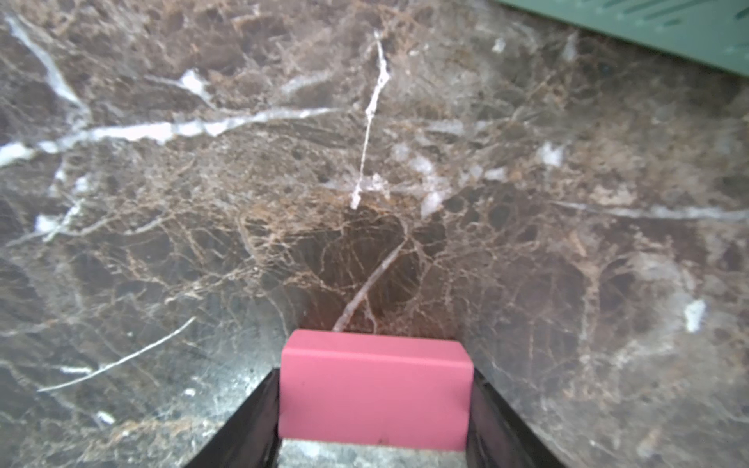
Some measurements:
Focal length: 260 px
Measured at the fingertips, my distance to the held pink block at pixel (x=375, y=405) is 0.5 in.
